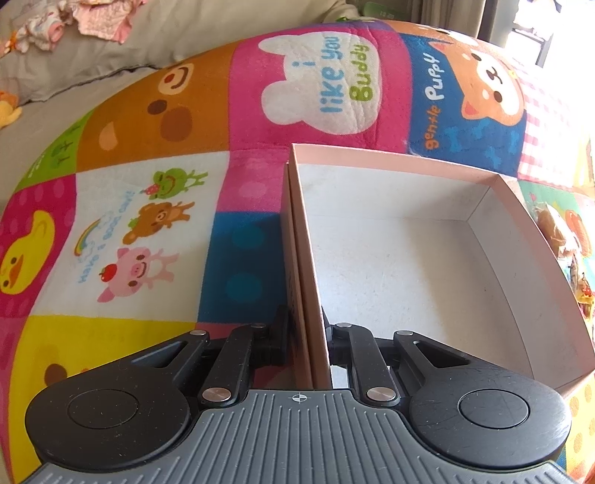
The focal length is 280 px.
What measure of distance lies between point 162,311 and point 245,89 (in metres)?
0.22

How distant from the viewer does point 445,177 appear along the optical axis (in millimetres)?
194

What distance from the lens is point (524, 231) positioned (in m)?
0.17

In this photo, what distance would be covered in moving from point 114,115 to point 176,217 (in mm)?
171

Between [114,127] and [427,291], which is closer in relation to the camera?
[427,291]

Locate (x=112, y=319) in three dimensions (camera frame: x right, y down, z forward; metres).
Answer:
(-0.129, 0.053, 0.158)

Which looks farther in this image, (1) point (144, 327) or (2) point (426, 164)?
(2) point (426, 164)

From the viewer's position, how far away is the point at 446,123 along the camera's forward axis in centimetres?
27.6

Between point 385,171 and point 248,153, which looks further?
point 248,153

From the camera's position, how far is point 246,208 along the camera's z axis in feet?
0.74

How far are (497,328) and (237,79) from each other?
0.33 metres

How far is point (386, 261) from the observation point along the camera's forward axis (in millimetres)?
194

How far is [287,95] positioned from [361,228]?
0.528 ft

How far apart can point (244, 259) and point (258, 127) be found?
15.3 centimetres

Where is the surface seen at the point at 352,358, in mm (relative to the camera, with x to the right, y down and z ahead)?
(16, 34, 76)

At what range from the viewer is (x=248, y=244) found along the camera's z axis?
7.87 inches

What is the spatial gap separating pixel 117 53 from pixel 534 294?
1.12 metres

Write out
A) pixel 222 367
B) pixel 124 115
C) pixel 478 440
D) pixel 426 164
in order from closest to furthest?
pixel 478 440
pixel 222 367
pixel 426 164
pixel 124 115

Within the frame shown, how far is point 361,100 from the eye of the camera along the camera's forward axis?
0.27m

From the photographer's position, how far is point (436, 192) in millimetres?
203

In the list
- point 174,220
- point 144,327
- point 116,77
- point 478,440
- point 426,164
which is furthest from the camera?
point 116,77

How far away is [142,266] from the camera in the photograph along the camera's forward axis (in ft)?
0.62

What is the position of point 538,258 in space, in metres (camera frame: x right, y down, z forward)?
(0.184, 0.011, 0.154)
